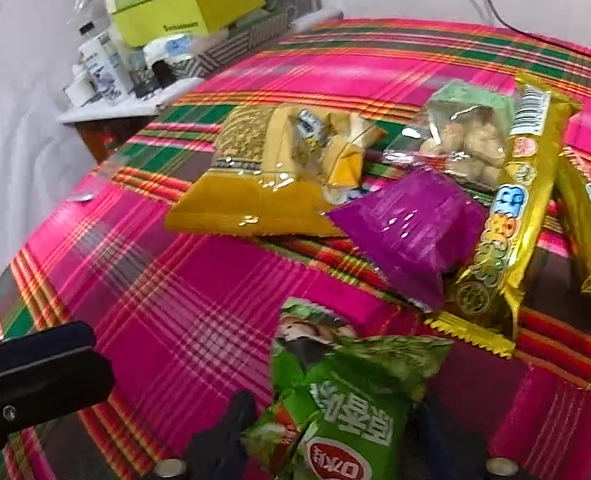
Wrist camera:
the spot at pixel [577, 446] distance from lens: 3 in.
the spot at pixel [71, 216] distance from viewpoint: 13 in.
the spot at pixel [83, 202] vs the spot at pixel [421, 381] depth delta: 9 in.
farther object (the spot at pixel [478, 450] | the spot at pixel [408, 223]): The spot at pixel [408, 223].
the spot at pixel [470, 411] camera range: 4 in.
